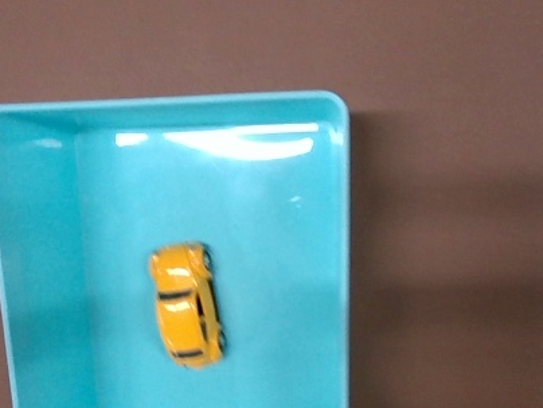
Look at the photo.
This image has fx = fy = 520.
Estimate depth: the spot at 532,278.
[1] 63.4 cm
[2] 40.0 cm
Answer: [2]
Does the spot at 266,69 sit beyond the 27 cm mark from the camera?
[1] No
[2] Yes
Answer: [2]
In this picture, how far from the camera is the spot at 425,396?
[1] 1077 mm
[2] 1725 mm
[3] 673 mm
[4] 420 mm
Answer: [4]
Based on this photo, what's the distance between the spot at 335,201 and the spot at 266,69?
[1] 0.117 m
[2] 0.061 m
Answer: [1]
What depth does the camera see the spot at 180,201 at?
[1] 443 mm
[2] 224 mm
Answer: [1]
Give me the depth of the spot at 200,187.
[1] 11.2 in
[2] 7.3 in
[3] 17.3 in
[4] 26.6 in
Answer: [3]
